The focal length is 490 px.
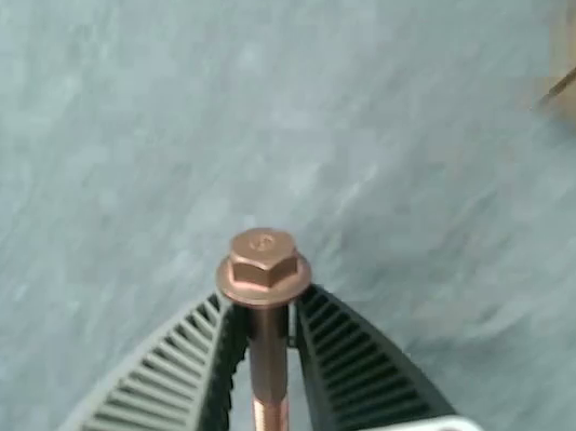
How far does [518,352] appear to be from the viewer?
16.6 cm

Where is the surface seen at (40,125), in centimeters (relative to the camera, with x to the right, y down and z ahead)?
(-9.0, -3.3, 18.3)

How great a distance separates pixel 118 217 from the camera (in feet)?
0.58

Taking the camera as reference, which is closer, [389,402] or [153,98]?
[389,402]

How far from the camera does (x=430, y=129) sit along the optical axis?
17.9 centimetres

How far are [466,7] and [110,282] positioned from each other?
16.8 cm

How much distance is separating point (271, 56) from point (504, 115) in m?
0.09

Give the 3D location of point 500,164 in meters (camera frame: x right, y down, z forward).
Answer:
(0.078, -0.019, 0.178)

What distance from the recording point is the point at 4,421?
166mm

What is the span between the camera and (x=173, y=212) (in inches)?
6.95

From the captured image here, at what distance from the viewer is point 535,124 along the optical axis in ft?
0.60

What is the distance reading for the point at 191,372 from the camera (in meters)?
0.09

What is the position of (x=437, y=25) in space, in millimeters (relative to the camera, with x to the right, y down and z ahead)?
(57, -72, 187)

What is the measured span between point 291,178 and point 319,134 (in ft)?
0.06

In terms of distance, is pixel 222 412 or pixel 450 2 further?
pixel 450 2

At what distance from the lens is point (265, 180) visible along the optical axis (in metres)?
0.18

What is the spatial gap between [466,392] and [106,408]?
12.5 cm

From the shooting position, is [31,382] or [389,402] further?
[31,382]

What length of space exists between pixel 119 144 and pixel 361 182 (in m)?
0.09

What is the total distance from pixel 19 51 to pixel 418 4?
0.493 ft

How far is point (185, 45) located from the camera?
7.32 inches
